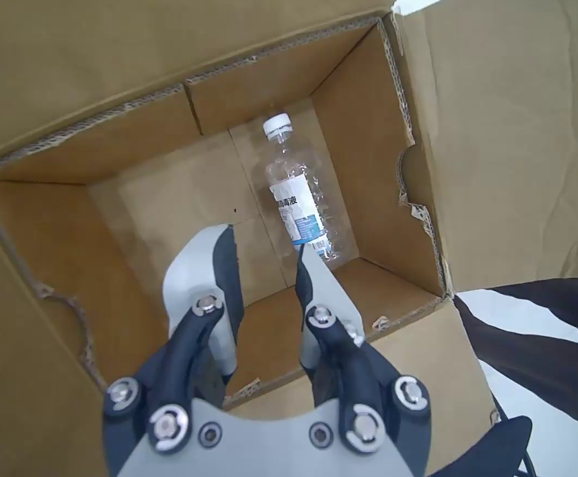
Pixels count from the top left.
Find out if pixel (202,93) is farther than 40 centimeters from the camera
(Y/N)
N
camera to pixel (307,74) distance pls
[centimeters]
Maybe 24.2 centimeters.
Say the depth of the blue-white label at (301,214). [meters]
0.289 meters, roughly.
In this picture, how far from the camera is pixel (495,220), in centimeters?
Around 21.5 centimeters.
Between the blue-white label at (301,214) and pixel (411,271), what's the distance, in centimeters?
Looks like 12.8 centimeters.
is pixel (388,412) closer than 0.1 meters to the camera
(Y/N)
Y
